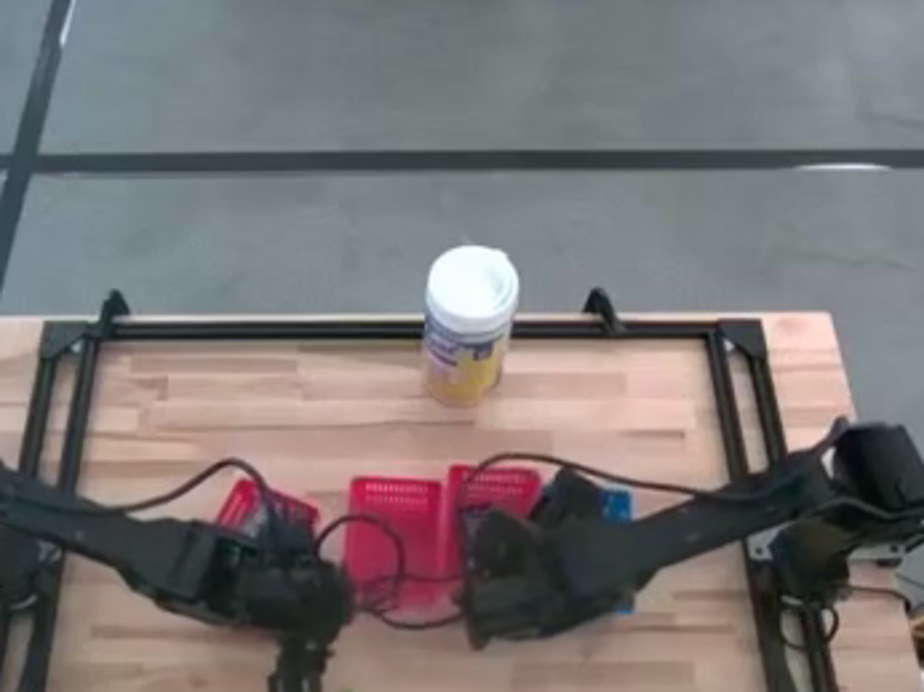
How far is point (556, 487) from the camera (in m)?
0.873
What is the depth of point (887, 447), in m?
0.674
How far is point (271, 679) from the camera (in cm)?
83.7
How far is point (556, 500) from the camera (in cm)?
87.0
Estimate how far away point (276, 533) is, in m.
0.896
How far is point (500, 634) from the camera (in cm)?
77.3
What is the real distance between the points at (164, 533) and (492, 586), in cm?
29.7
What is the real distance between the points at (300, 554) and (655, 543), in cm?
35.7
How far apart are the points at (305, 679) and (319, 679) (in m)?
0.014
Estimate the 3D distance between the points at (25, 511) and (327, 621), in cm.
26.6
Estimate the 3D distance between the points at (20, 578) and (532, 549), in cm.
55.0
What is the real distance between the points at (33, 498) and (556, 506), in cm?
49.6
